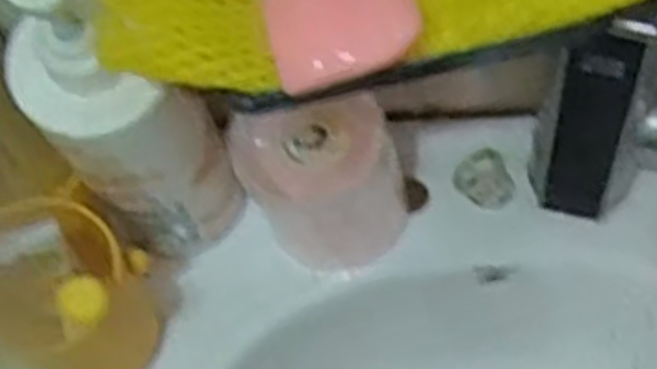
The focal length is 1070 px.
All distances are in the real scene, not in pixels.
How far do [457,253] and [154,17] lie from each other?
0.975 feet

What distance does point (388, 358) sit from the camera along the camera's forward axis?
0.723 metres

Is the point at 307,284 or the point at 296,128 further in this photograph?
the point at 307,284

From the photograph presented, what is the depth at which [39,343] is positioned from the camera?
22.87 inches

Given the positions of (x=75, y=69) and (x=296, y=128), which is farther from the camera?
(x=296, y=128)

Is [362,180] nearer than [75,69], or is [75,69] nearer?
[75,69]

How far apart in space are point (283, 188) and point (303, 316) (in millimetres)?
153

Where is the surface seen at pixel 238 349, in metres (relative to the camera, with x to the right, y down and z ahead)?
(-0.056, 0.102, 0.664)

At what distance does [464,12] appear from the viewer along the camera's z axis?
43.3 centimetres

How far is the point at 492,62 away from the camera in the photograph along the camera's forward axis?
2.106 feet

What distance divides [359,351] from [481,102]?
0.623 ft

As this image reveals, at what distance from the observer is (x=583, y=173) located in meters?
0.573

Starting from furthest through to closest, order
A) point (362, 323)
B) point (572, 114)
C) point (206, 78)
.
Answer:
point (362, 323) → point (572, 114) → point (206, 78)

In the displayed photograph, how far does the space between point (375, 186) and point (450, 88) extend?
0.106 metres

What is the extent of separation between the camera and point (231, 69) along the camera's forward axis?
43.4 centimetres

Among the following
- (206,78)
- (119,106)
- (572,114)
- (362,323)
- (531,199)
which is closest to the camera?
(206,78)

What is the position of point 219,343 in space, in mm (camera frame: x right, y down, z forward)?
(-66, 97, 654)

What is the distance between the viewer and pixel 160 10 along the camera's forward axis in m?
0.431

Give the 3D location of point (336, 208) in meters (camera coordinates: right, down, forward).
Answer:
(0.005, 0.013, 0.575)

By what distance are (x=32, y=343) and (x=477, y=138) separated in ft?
0.932

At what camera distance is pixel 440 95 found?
25.97 inches

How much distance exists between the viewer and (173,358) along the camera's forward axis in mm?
631

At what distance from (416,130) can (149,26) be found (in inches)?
10.88
